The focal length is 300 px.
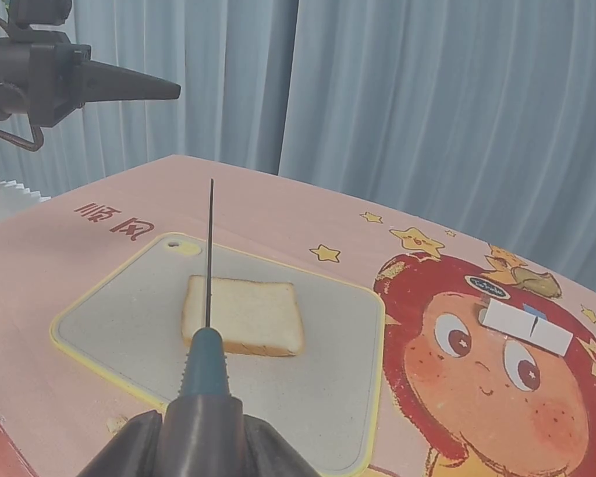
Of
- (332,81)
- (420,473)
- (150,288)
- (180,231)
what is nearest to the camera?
(420,473)

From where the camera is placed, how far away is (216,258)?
1.036 feet

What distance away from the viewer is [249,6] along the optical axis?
0.884 meters

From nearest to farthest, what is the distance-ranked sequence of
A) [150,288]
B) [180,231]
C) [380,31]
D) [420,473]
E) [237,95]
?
[420,473]
[150,288]
[180,231]
[380,31]
[237,95]

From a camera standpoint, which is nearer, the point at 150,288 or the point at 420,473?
the point at 420,473

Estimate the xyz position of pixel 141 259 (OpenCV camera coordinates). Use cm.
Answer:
(-16.2, 2.1, 28.7)

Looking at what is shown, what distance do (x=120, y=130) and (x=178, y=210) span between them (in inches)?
48.00

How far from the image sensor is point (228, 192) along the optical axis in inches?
19.28

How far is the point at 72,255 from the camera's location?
270 millimetres

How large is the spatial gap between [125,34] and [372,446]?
61.80 inches

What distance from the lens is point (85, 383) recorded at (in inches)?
6.16

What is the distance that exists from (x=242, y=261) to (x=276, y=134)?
837 mm

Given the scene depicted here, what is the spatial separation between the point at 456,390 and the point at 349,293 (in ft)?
0.430

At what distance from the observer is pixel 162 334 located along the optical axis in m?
0.211

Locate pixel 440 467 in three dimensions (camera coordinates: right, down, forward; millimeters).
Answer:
(105, 145, 169)

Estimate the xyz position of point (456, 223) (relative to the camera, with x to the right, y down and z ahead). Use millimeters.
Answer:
(514, -52, 977)

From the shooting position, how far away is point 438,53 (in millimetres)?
797

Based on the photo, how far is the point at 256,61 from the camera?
3.141 feet

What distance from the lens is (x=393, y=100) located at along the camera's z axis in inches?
37.21

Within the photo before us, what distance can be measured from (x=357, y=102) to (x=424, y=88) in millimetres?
204

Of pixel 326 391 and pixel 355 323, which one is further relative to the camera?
pixel 355 323

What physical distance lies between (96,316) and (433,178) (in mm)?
999

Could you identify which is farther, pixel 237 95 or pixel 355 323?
pixel 237 95
